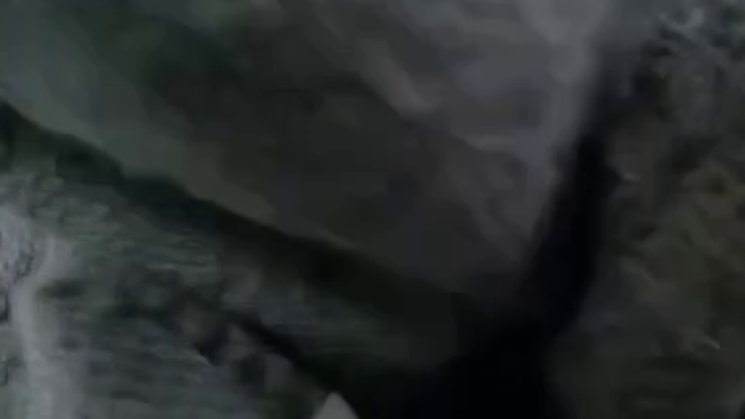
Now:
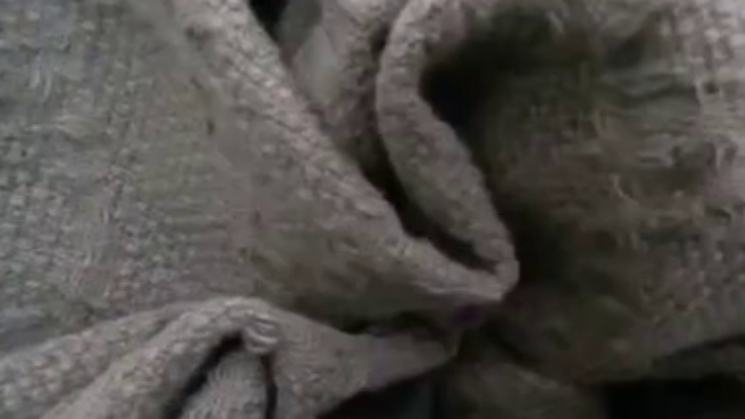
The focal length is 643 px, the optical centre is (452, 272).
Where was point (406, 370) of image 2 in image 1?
moved
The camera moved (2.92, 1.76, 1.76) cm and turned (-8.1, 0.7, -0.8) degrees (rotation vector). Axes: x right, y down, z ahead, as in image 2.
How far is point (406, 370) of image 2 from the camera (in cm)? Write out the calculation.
In image 1: it moved, so can't triangulate
Estimated depth: about 8.5 cm
